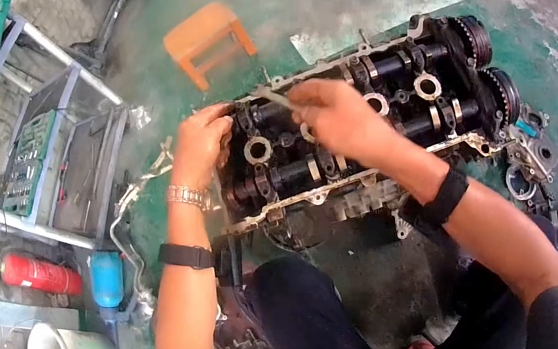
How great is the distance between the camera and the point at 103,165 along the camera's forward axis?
112.1cm

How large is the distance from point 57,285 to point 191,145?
1.031 metres

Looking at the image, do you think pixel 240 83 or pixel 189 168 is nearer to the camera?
pixel 189 168

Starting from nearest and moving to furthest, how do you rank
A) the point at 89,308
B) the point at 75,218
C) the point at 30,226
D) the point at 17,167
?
1. the point at 30,226
2. the point at 17,167
3. the point at 89,308
4. the point at 75,218

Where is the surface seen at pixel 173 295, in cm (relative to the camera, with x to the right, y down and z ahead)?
(-11.9, 13.8, 30.5)

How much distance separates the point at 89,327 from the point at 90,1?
238.1cm

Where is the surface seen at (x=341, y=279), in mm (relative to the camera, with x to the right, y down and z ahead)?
(187, 306, 821)

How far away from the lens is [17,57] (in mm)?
1136

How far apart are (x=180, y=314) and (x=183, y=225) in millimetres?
105

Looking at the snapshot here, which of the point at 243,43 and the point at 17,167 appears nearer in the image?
the point at 17,167

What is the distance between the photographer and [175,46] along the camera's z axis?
108.3 centimetres

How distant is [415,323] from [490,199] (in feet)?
2.086

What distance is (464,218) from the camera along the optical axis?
0.759ft

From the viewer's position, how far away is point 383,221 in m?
0.832

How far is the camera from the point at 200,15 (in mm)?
1137

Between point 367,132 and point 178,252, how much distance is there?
0.238 metres

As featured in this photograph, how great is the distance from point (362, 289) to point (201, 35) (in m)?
1.082

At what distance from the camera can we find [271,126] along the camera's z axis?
435 mm

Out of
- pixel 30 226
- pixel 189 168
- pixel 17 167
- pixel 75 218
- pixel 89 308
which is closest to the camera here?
pixel 189 168

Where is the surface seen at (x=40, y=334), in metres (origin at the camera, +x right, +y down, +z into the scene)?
(-0.775, 0.521, 0.633)

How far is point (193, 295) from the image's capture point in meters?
0.307

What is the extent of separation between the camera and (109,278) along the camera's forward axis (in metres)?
0.963

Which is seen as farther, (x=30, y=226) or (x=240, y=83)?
(x=240, y=83)
